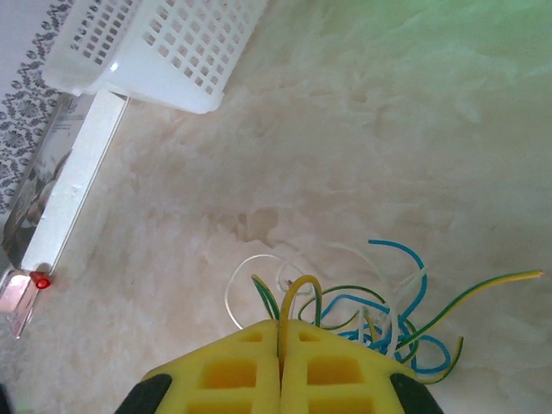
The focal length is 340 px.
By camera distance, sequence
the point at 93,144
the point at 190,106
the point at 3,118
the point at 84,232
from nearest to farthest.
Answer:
the point at 190,106
the point at 84,232
the point at 93,144
the point at 3,118

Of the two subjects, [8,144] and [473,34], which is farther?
[8,144]

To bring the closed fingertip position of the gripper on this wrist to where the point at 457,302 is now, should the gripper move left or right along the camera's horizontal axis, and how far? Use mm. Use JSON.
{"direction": "right", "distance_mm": 78}

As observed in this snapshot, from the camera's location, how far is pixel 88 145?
1.489ft

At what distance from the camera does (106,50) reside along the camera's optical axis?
1.378ft

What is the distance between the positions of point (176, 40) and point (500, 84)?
21.7 centimetres

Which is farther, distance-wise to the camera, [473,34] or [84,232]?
[84,232]

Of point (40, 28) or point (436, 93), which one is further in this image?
point (40, 28)

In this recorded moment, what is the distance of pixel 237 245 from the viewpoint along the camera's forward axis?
0.804 feet

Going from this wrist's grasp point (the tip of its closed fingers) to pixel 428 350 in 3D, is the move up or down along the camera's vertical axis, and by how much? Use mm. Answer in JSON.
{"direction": "down", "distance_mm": 26}

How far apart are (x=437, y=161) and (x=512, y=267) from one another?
0.061 metres

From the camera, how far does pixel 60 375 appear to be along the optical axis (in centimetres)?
34.5

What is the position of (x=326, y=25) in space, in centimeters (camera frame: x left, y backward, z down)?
(-3.9, -26.3, -14.5)

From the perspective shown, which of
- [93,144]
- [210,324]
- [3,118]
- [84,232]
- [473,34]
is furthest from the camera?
[3,118]

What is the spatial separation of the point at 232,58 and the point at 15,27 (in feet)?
1.671

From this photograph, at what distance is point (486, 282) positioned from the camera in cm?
14.1

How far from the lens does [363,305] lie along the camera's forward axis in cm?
17.2

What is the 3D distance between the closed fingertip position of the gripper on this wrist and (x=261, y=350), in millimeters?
21

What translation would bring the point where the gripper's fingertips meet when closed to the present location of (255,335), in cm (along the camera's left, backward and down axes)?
(0.6, 1.2, -0.5)

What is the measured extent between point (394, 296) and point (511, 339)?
1.92 inches

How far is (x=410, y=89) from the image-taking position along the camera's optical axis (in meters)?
0.196

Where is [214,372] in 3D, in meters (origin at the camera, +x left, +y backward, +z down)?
(0.013, -0.070, 0.034)

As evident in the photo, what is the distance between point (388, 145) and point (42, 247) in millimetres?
451

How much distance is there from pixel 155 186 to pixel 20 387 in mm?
297

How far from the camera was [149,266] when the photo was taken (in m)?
0.309

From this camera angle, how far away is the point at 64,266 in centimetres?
43.3

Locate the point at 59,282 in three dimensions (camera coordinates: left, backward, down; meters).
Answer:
(0.275, -0.427, 0.091)
